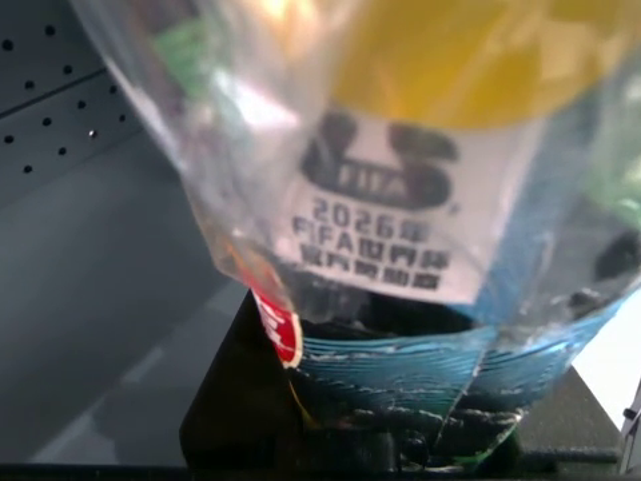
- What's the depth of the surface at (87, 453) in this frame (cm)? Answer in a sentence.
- From the viewpoint of this photo, the surface at (87, 453) is 20.4 centimeters away.
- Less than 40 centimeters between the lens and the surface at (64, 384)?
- yes
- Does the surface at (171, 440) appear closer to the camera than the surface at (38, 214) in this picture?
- yes
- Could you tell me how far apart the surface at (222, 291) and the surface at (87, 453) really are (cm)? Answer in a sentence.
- The straight-line distance between the surface at (222, 291) and the surface at (87, 453) is 10.4 centimeters.
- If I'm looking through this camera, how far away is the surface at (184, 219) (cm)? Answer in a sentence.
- The distance from the camera to the surface at (184, 219) comes out to 29.7 centimeters.
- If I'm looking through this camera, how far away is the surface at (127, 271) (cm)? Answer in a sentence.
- The camera sees the surface at (127, 271) at a depth of 26.6 centimeters.
